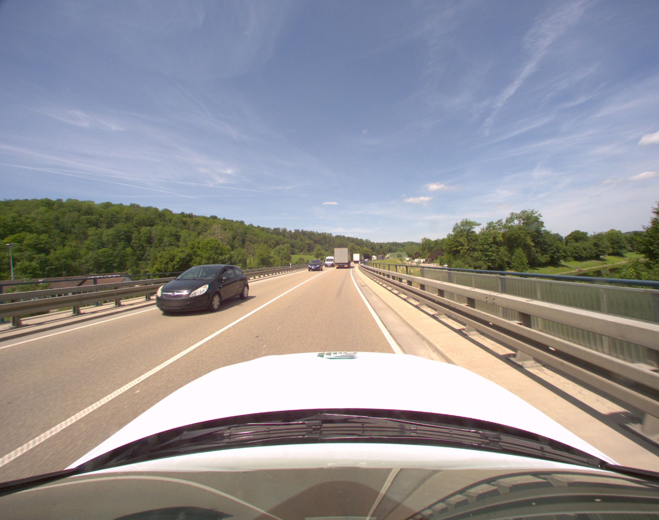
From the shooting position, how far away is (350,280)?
59.5ft

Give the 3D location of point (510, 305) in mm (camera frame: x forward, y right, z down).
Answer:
(3322, 2383, 622)

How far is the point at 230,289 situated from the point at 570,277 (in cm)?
903

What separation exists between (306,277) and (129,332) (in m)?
16.5

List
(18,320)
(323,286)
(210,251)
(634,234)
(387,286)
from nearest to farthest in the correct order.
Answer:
(18,320) → (387,286) → (323,286) → (634,234) → (210,251)

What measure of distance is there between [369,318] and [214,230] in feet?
247

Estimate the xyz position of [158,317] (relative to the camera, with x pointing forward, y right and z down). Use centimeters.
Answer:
(682, -486, 160)

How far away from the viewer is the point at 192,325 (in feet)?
19.5

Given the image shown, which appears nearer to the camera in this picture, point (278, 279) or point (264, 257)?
point (278, 279)

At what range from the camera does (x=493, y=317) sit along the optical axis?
10.9ft

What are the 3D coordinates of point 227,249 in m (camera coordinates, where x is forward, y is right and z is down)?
(53.79, -23.15, -2.00)

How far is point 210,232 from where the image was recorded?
71.4 meters

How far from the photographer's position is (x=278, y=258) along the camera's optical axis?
79195 millimetres

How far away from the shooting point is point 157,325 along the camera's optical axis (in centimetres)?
586

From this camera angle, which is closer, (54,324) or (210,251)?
(54,324)

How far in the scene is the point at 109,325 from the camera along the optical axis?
5.95 meters

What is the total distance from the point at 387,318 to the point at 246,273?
6756mm

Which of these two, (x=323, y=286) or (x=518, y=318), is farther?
(x=323, y=286)

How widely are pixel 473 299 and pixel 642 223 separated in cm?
2436

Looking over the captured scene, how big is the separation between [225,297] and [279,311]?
2.36 meters

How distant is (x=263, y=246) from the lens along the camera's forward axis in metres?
74.4

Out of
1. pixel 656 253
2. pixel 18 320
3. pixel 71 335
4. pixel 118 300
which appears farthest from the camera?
pixel 656 253

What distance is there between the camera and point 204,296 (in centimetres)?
793
